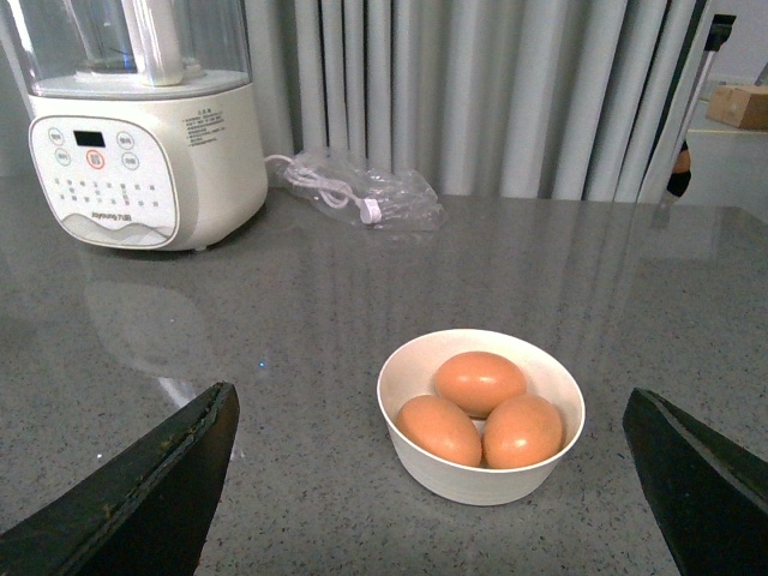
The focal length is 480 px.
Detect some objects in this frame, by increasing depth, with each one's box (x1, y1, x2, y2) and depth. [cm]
- brown egg: [482, 394, 564, 469], 25.3 cm
- brown egg: [396, 395, 482, 467], 26.1 cm
- brown egg: [434, 352, 527, 418], 29.1 cm
- white bowl: [377, 329, 586, 505], 31.1 cm
- white soymilk maker: [2, 0, 268, 250], 43.5 cm
- clear plastic bag: [266, 148, 446, 232], 66.5 cm
- white power cord: [265, 155, 382, 224], 66.5 cm

